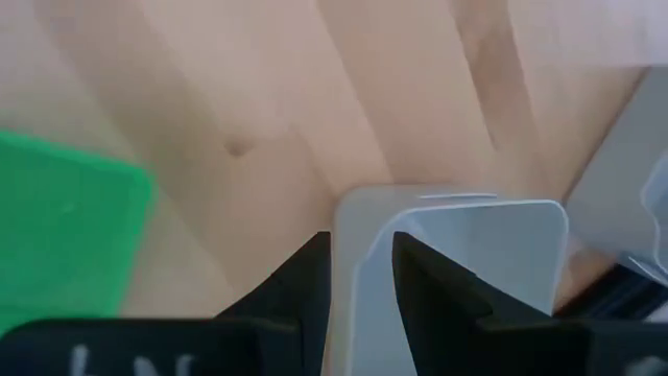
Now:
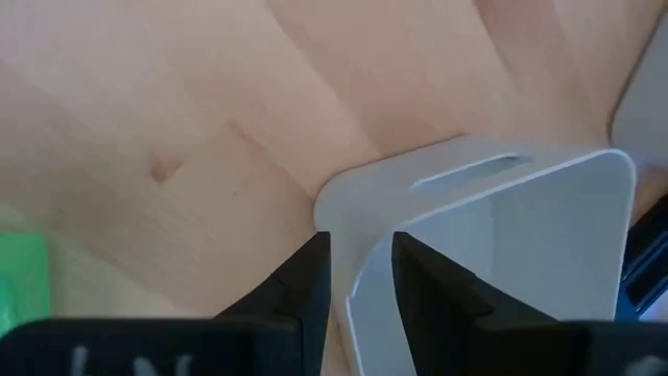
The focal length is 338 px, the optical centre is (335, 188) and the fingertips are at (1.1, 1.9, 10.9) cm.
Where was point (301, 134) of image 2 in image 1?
[341, 147]
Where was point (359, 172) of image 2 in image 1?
[376, 189]
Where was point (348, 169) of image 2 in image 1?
[368, 184]
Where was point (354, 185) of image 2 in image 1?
[371, 197]
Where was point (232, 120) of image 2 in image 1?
[297, 125]
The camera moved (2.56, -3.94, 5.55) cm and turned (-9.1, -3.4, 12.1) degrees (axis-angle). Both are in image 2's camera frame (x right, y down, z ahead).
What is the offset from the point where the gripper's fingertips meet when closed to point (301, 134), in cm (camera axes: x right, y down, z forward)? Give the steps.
Same point in image 1: (341, 147)
Lens distortion: small
With the camera's turn undone = (341, 147) rotated by (9.1, 3.4, -12.1) degrees = (347, 89)
Disparity in x = 347 - 301 = 46 px
Pixels from centre = 347 - 335 = 12 px
Depth = (focal length * move right - pixels from centre * move ahead) / disparity = (338 * 2.56 - 12 * 5.55) / 46 = (865.28 - 66.6) / 46 = 798.68 / 46 = 17.4 cm
Right of the camera = (x - centre x) * depth / focal length = (301 - 335) * 17.4 / 338 = -1.8 cm
Down from the camera = (y - centre y) * depth / focal length = (134 - 188) * 17.4 / 338 = -2.8 cm
Offset = (right, down, depth) - fingertips = (-1.8, -2.8, 17.4) - (1.1, 1.9, 10.9) = (-2.9, -4.7, 6.5) cm
Between the fingers? no
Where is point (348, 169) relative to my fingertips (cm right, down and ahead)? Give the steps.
Same point in image 1: (368, 184)
Lens distortion: small
With the camera's turn undone = (368, 184) rotated by (9.1, 3.4, -12.1) degrees = (382, 121)
Disparity in y = 121 - 169 = -48 px
Pixels from centre = 121 - 188 = -67 px
Depth = (focal length * move down - pixels from centre * move ahead) / disparity = (338 * (-3.94) - (-67) * 5.55) / (-48) = (-1331.72 - (-371.85)) / (-48) = -959.87 / (-48) = 20.0 cm
Right of the camera = (x - centre x) * depth / focal length = (348 - 335) * 20.0 / 338 = 0.8 cm
Down from the camera = (y - centre y) * depth / focal length = (169 - 188) * 20.0 / 338 = -1.1 cm
Offset = (right, down, depth) - fingertips = (0.8, -1.1, 20.0) - (1.1, 1.9, 10.9) = (-0.3, -3.0, 9.1) cm
Between the fingers? no
